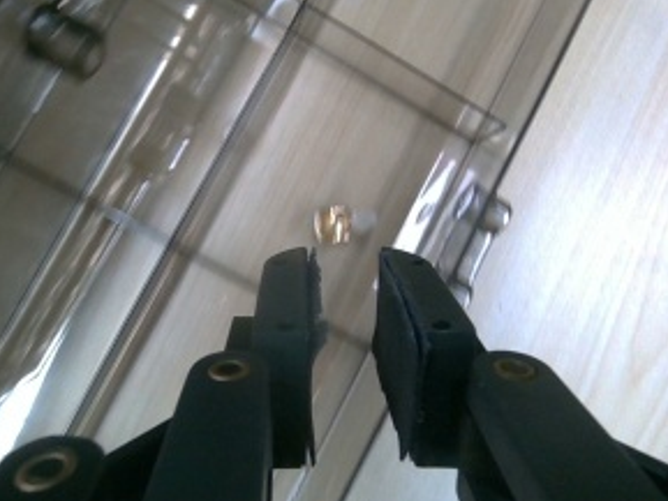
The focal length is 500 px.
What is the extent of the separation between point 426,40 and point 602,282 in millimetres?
95

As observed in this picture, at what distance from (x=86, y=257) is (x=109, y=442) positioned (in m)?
0.052

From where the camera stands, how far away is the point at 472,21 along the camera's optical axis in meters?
0.161

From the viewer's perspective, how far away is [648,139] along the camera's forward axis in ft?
0.563

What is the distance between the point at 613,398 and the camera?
16.5cm

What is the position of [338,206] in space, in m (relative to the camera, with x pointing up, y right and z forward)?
(0.013, 0.001, 0.150)

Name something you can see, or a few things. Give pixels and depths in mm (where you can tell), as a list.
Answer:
- open drawer [188,259]: 140 mm
- small gold ring [334,225]
- round drawer knob [68,38]: 87 mm

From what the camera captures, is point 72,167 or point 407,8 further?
point 407,8

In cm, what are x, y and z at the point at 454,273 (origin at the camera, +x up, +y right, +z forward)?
(-0.7, 3.6, 15.6)

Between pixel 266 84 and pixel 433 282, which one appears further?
pixel 266 84

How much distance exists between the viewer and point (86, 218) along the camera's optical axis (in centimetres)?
13.4

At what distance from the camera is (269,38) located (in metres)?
0.147

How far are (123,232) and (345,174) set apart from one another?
6.6 centimetres

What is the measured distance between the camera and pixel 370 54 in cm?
15.4

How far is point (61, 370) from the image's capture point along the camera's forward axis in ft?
0.430

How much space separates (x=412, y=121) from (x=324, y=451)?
102 millimetres

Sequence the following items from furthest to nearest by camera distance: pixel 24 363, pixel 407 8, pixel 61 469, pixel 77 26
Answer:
pixel 407 8
pixel 24 363
pixel 77 26
pixel 61 469

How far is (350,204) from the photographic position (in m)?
0.151
